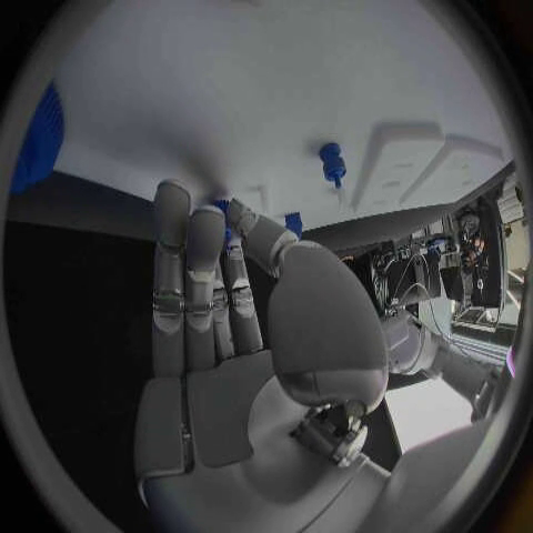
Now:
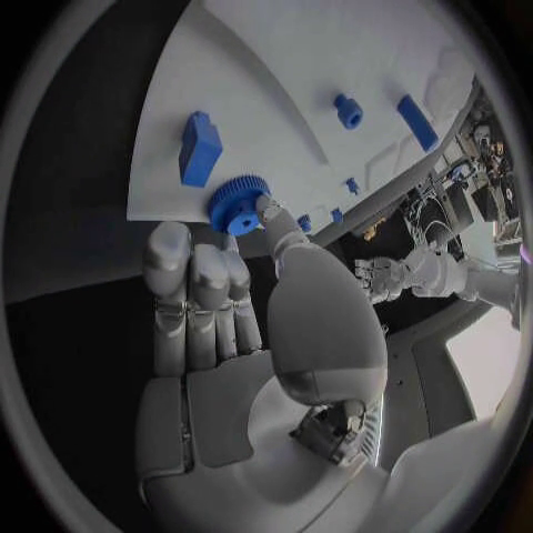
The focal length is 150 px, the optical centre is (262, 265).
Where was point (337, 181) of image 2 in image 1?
[296, 130]
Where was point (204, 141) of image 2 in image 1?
moved
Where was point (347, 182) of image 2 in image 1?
[322, 152]
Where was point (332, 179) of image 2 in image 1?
[281, 108]
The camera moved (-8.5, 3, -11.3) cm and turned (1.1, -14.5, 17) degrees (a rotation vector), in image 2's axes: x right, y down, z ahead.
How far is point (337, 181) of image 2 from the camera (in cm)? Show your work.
Same point in image 1: (296, 130)
Lens distortion: too large to triangulate
Depth by eye ≈ 17.7 cm
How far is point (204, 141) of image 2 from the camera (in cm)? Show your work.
Same point in image 1: it moved, so can't triangulate
Depth by eye ≈ 5.0 cm
